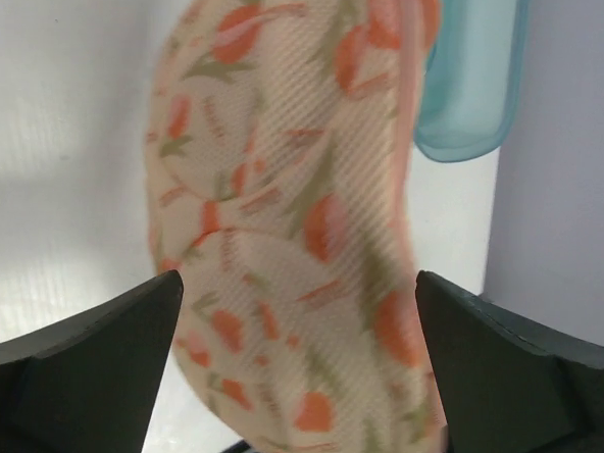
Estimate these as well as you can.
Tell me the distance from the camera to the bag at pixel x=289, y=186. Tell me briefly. Its depth is about 17.0 centimeters.
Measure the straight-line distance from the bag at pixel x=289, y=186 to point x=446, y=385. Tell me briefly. Close to 9.6 centimeters.
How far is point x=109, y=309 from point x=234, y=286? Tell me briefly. It comes to 8.5 centimeters.
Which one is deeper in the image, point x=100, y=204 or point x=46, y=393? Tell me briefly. It's point x=100, y=204.
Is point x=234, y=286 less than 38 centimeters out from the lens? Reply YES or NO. YES
